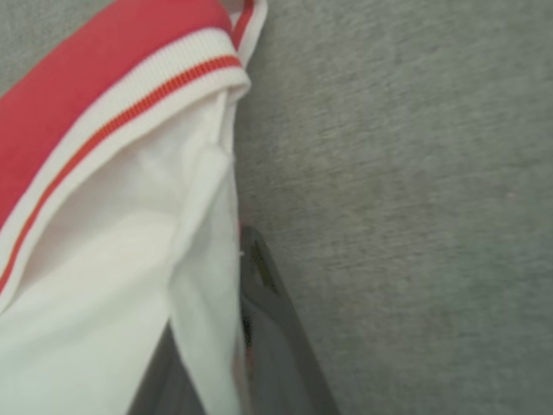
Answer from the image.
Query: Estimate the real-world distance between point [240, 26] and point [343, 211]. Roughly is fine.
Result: My estimate is 6 cm.
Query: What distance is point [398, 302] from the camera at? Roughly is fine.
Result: The depth is 9 cm.
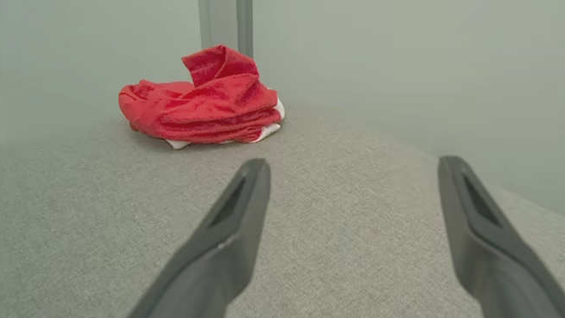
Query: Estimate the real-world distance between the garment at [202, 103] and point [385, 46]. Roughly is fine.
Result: My estimate is 43 cm.
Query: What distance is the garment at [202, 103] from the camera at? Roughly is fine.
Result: The depth is 42 cm.
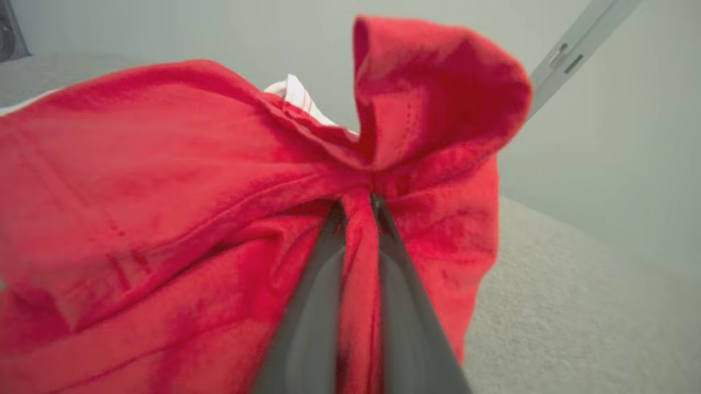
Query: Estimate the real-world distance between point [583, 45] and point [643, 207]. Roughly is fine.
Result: My estimate is 49 cm.
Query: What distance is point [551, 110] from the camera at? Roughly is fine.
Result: The depth is 47 cm.
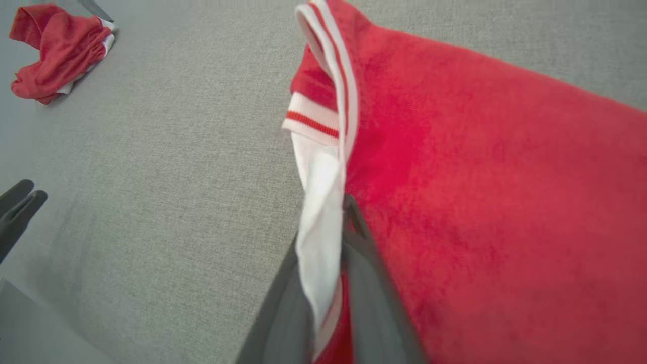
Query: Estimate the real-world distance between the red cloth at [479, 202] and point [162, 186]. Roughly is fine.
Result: My estimate is 24 cm.
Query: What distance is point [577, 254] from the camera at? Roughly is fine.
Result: The depth is 10 cm.
